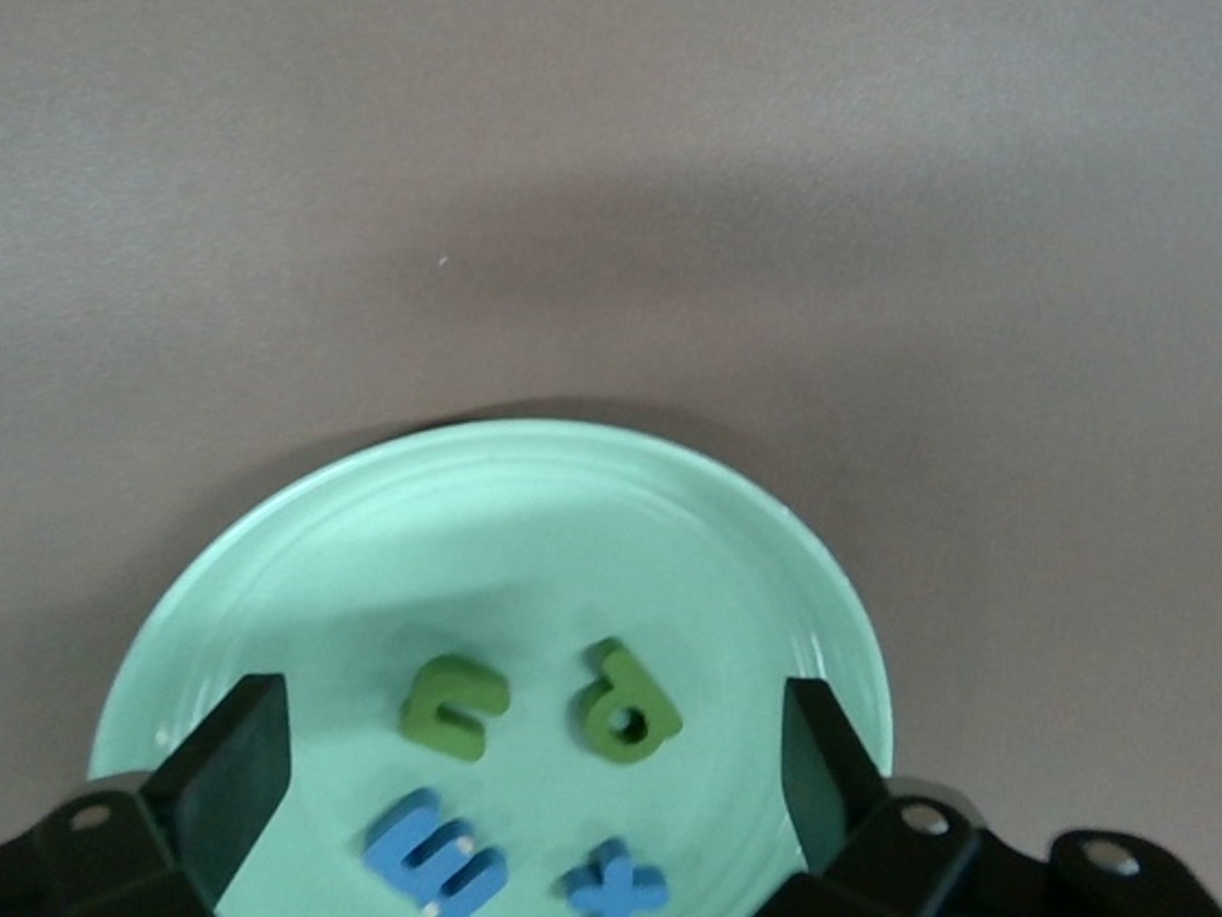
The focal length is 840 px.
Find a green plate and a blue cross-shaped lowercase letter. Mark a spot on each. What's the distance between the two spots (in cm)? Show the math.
Green plate: at (510, 547), depth ≈ 21.7 cm
Blue cross-shaped lowercase letter: at (419, 853), depth ≈ 22.9 cm
Difference across the image ≈ 9.0 cm
Depth difference = 22.9 − 21.7 = 1.2 cm
Straight-line distance = √(difference across the image² + depth difference²) = √(9.0² + 1.2²) = 9.1 cm
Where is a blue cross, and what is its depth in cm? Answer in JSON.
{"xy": [612, 885], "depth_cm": 23.6}
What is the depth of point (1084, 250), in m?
0.233
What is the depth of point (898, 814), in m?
0.106
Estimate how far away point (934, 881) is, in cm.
9.3
